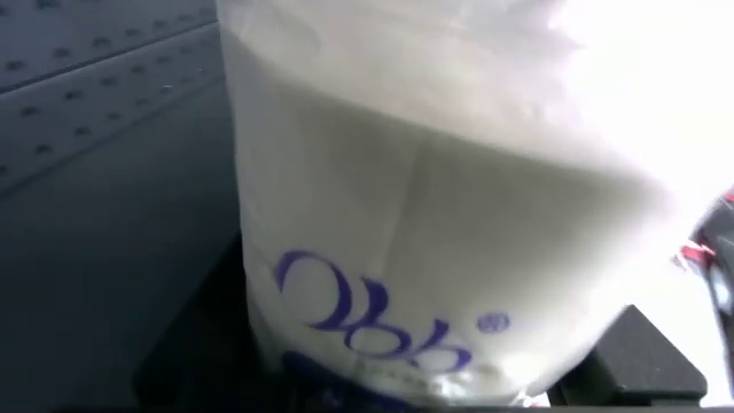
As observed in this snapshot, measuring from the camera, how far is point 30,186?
20.4cm

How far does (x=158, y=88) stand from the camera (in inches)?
10.96

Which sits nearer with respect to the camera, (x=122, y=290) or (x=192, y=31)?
(x=122, y=290)

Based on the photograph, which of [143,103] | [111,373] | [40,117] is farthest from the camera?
[143,103]

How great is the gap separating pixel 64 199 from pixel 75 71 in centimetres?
7.4

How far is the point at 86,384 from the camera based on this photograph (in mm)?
148

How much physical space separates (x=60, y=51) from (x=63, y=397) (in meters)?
0.18

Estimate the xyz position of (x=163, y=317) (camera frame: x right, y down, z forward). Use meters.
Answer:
(-0.096, 0.048, 0.175)

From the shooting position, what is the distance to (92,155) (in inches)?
9.09

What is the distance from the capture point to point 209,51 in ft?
1.05

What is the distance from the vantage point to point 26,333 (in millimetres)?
154

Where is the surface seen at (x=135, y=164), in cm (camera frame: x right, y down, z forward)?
(-14.7, -3.2, 23.7)

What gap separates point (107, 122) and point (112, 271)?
11.5 cm

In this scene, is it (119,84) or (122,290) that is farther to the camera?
(119,84)

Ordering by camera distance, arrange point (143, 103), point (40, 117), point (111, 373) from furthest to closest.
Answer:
1. point (143, 103)
2. point (40, 117)
3. point (111, 373)

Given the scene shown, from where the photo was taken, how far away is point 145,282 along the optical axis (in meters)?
0.18

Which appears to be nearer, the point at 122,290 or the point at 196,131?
the point at 122,290

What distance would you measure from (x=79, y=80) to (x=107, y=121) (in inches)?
1.22

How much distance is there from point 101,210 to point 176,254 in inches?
1.96

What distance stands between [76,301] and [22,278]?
2.7 cm

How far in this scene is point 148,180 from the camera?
9.09 inches

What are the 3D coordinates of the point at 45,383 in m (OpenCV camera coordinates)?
(-0.124, 0.065, 0.144)

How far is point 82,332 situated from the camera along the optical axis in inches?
6.31
